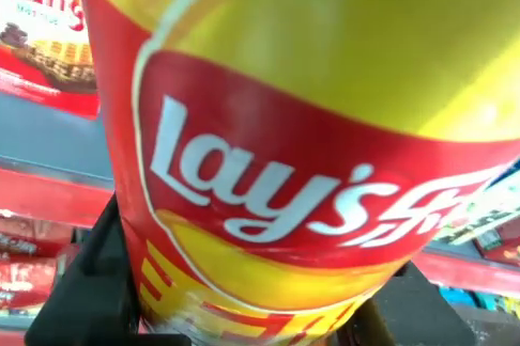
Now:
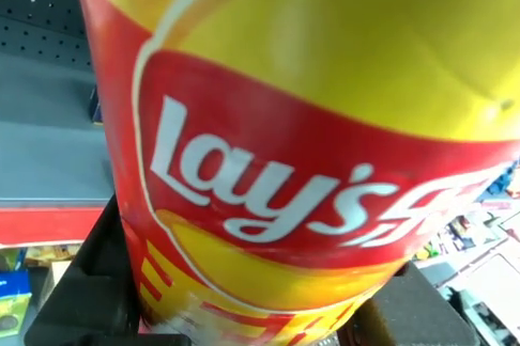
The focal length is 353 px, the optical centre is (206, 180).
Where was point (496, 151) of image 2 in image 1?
on the gripper
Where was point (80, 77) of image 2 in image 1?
hidden
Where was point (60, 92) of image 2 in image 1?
hidden
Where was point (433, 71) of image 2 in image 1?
moved
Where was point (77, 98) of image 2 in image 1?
hidden
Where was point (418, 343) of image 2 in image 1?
moved
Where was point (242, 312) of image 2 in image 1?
moved
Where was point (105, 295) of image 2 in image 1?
on the gripper
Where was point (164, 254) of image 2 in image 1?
on the gripper
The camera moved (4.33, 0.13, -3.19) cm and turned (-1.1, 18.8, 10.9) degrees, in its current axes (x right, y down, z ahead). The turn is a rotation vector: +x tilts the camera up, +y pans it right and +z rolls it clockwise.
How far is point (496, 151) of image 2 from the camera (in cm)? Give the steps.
Match in image 1: it moves with the camera, so can't triangulate
Estimated depth ≈ 4.3 cm
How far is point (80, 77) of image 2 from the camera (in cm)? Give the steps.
Match in image 1: hidden, so can't triangulate
Estimated depth ≈ 52.2 cm
